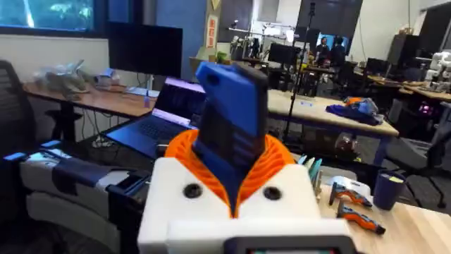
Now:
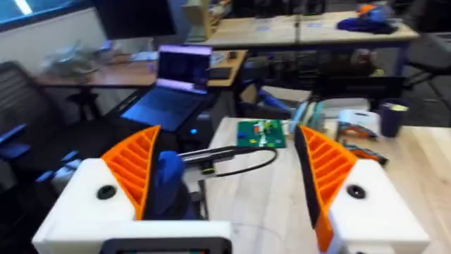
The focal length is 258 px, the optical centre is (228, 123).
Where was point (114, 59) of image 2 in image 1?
[110, 87]
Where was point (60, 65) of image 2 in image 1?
[53, 78]
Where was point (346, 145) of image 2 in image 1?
[341, 207]
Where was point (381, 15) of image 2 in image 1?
[367, 108]
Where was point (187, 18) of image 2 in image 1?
[191, 68]
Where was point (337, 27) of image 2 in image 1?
[327, 110]
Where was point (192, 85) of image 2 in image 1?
[188, 120]
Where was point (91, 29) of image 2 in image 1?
[96, 57]
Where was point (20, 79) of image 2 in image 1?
[6, 80]
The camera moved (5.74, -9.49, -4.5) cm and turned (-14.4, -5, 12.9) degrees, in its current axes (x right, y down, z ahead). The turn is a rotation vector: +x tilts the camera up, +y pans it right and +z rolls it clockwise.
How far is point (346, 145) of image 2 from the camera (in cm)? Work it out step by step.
Same point in image 1: (341, 207)
Lens distortion: small
Corrected for the turn = (341, 207) rotated by (14.4, 5, -12.9) degrees = (373, 112)
Disparity in y = 112 - 145 = -33 px
Pixels from centre = 112 - 123 = -11 px
Depth = (focal length × move down - pixels from centre × move ahead) / disparity = (258 × (-9.49) - (-11) × (-4.5)) / (-33) = (-2448.42 - 49.5) / (-33) = -2497.92 / (-33) = 75.7 cm
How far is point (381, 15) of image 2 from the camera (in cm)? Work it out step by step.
Same point in image 1: (367, 108)
Lens distortion: small
Corrected for the turn = (367, 108) rotated by (14.4, 5, -12.9) degrees = (392, 0)
Disparity in y = 0 - 15 = -15 px
Pixels from centre = 0 - 123 = -123 px
Depth = (focal length × move down - pixels from centre × move ahead) / disparity = (258 × (-9.49) - (-123) × (-4.5)) / (-15) = (-2448.42 - 553.5) / (-15) = -3001.92 / (-15) = 200.1 cm
